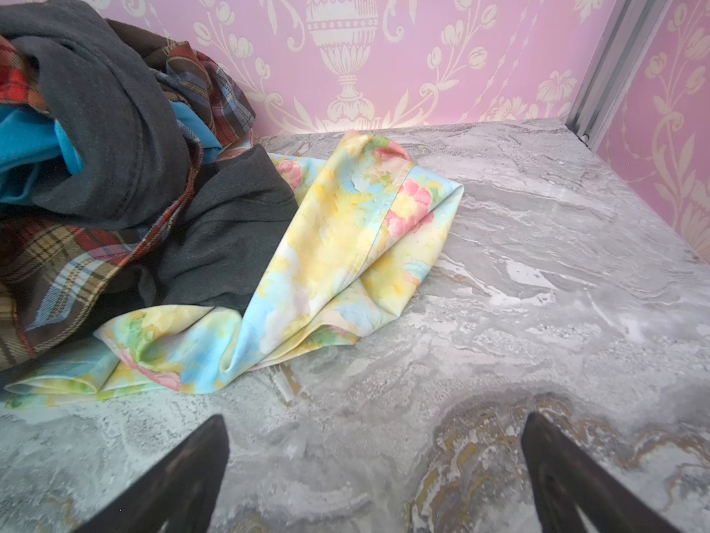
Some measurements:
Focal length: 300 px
Need the closer of point [499, 276] and the grey garment at [120, 138] to the camera. Tell me briefly. -> That's the grey garment at [120, 138].
Need the closer of point [76, 508] and point [128, 507] to the camera. Tell me briefly. -> That's point [128, 507].
Need the closer of point [230, 196] and point [375, 398] to the camera. Tell me briefly. -> That's point [375, 398].
need distance the grey garment at [120, 138] to point [375, 398]
Tell me briefly. -> Estimated: 7.6 in.
Range to point [258, 289]? Tell me briefly. -> About 6.9 in.
Estimate the camera's range to point [43, 103]. Tell me briefly. -> That's 6.1 in.
Please estimate how far point [230, 196] lies from point [43, 103]. Tell me briefly. -> approx 3.6 in
